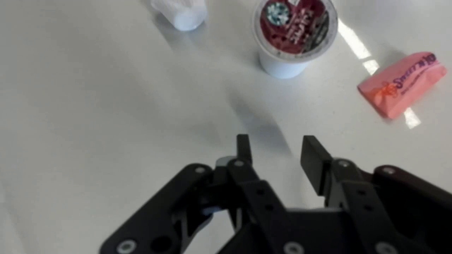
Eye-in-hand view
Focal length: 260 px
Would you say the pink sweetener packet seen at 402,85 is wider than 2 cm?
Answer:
Yes.
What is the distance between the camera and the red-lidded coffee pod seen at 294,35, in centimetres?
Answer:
15.5 cm.
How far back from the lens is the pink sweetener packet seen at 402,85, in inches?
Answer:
7.1 in.
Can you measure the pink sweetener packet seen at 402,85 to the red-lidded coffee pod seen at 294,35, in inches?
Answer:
3.5 in.
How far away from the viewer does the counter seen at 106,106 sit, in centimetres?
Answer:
20.3 cm.
